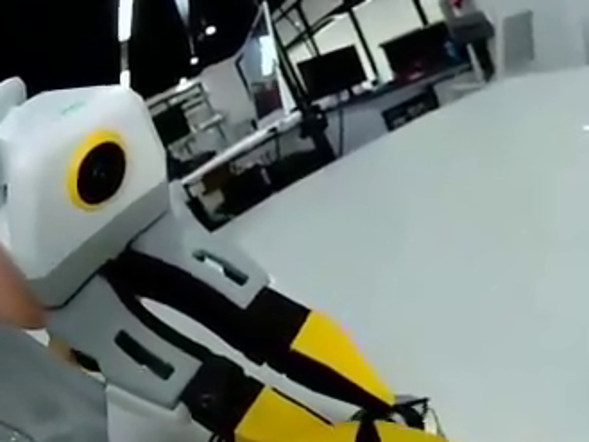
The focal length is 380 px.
In this picture, how far from the camera is the spot at (274, 235)? About 477 mm
In this picture, how far from the camera is the spot at (484, 36)? About 1947 mm
In this picture, how far from the camera is the spot at (77, 119)? About 110 mm
In this picture, how far from the camera is the spot at (570, 192)? About 250 mm
In this picture, how far from the camera is the spot at (426, 99)? About 1965 mm
In this picture, how far from the camera is the spot at (478, 72)? About 2074 mm
Depth to the spot at (147, 385), please. About 116 mm
What is the direct line distance between the spot at (426, 99) and the spot at (570, 192)? About 1908 mm
